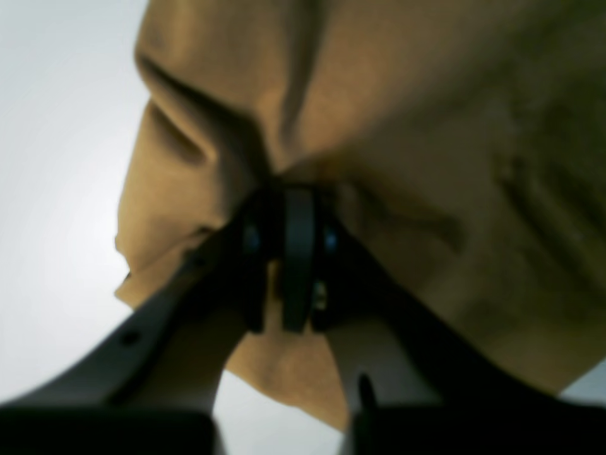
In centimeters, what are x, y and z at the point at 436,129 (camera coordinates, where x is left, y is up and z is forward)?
(-4.5, 3.3, 12.0)

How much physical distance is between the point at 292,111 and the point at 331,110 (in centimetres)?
1.3

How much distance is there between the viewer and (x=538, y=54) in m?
0.114

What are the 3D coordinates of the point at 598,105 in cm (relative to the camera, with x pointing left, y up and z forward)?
(-9.8, 4.0, 11.8)

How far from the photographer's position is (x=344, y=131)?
0.114 m

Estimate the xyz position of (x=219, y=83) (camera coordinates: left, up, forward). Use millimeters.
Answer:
(27, 46, 108)

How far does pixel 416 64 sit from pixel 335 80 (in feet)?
0.083

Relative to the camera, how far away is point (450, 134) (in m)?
0.120

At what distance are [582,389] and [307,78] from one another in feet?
0.568

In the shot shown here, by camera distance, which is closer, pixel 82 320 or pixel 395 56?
pixel 395 56

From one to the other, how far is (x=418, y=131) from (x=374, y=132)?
0.052 feet

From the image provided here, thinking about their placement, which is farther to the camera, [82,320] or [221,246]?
[82,320]

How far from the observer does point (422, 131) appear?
0.119m

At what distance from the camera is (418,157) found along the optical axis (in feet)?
0.392

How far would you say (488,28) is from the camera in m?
0.108

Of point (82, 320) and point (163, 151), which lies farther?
point (82, 320)

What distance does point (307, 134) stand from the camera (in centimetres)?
11.3

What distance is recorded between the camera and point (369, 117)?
114 mm

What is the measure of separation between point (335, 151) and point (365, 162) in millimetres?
11

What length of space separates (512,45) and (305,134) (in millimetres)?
71

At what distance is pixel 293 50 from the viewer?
107 millimetres
